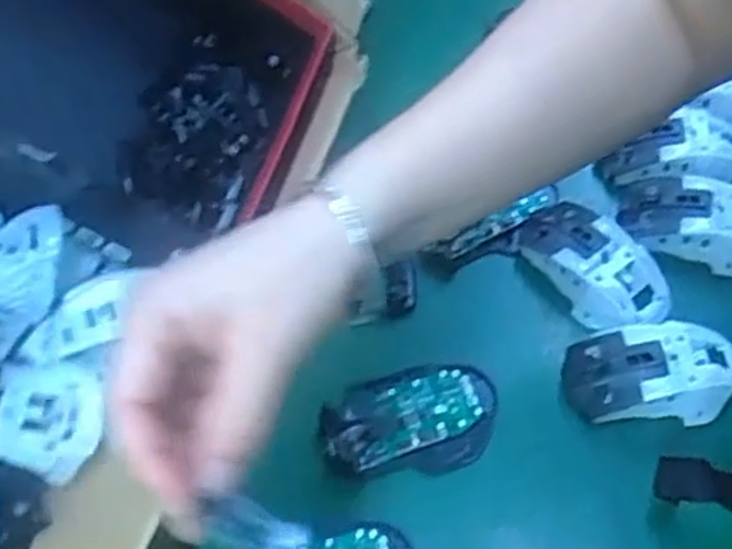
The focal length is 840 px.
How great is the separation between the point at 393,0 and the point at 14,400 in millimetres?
485

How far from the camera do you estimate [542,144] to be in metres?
0.37

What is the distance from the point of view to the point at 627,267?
1.855 feet

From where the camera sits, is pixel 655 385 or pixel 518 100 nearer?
pixel 518 100

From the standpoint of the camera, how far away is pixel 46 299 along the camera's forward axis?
1.604ft

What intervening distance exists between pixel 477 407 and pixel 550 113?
243 millimetres

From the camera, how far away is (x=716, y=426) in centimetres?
53.1

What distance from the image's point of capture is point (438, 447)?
1.782ft

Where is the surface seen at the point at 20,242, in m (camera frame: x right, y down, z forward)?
(-0.200, -0.019, 0.499)

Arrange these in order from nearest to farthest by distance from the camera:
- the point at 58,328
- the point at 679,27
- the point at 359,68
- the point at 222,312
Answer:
1. the point at 222,312
2. the point at 679,27
3. the point at 58,328
4. the point at 359,68

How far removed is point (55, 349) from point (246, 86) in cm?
21.0

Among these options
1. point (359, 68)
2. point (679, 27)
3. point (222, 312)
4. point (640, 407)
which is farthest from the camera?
point (359, 68)

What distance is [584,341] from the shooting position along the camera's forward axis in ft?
1.82

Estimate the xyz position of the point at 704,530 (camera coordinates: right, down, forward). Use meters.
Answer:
(0.208, 0.158, 0.510)

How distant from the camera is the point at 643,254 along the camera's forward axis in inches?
22.43

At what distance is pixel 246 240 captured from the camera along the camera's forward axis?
0.32 meters

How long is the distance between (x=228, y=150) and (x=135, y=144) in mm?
65

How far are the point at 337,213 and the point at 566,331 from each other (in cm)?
30.1

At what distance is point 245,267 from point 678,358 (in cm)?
32.4

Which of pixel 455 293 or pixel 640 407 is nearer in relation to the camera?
pixel 640 407

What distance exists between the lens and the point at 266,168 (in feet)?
1.73

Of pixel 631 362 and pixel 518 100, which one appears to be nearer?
pixel 518 100

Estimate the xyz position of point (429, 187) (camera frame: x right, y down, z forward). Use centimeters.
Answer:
(2.6, -3.6, 34.7)
